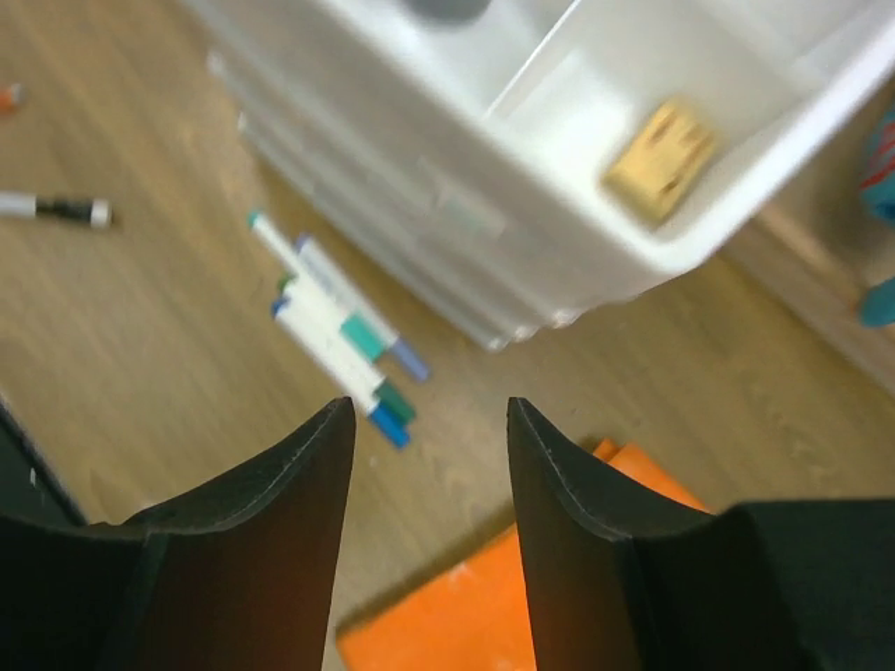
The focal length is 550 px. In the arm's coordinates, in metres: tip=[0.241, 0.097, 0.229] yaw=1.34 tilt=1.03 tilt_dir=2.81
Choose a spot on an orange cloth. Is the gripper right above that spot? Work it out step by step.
Orange cloth: at (464, 621)
Where the gripper would land: (389, 417)
Gap right in the image ≈ 0.045 m
Gap up in the image ≈ -0.124 m
Image right, in the arm's axes = (cos(yaw), sin(yaw)) = (cos(1.34), sin(1.34)) = (0.229, 0.973)
Image up, in the arm's axes = (-sin(yaw), cos(yaw)) = (-0.973, 0.229)
Move = gap right × image right + gap up × image up = 0.045 × (0.229, 0.973) + (-0.124) × (-0.973, 0.229) = (0.131, 0.015) m
New position = tip + move = (0.241, 0.097) + (0.131, 0.015) = (0.372, 0.112) m
Length of the move = √(0.131² + 0.015²) = 0.132 m
Lined up (within 0.02 m)? 0.132 ≥ 0.02, so no
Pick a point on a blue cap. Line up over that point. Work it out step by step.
Blue cap: at (383, 420)
Where the gripper would land: (389, 417)
Gap right in the image ≈ -0.004 m
Gap up in the image ≈ -0.002 m
Image right, in the arm's axes = (cos(yaw), sin(yaw)) = (cos(1.34), sin(1.34)) = (0.229, 0.973)
Image up, in the arm's axes = (-sin(yaw), cos(yaw)) = (-0.973, 0.229)
Move = gap right × image right + gap up × image up = -0.004 × (0.229, 0.973) + (-0.002) × (-0.973, 0.229) = (0.001, -0.004) m
New position = tip + move = (0.241, 0.097) + (0.001, -0.004) = (0.242, 0.093) m
Length of the move = √(0.001² + (-0.004)²) = 0.004 m
Already lined up (within 0.02 m)? 0.004 < 0.02, so yes
